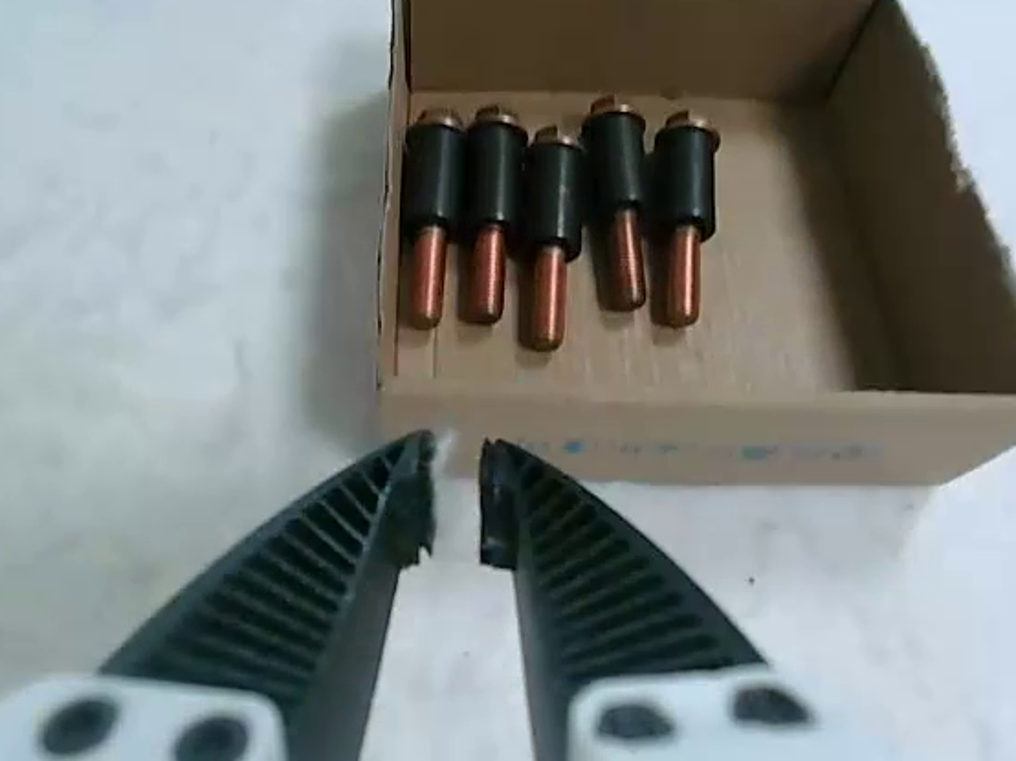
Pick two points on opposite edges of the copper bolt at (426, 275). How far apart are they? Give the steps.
Physical span ≈ 3.0 cm
Edges: (423, 329), (430, 228)
Span in the image = sqrt((430 - 423)^2 + (329 - 228)^2) = 101 px
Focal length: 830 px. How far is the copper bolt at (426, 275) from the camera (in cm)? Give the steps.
Distance = focal length * physical span / span in the image = 830 * 3.0 / 101 = 24.7 cm
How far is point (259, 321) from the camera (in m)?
0.24
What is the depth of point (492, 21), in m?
0.27
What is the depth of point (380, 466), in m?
0.13
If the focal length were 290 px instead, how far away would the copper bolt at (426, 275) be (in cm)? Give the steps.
Distance = focal length * physical span / span in the image = 290 * 3.0 / 101 = 8.6 cm
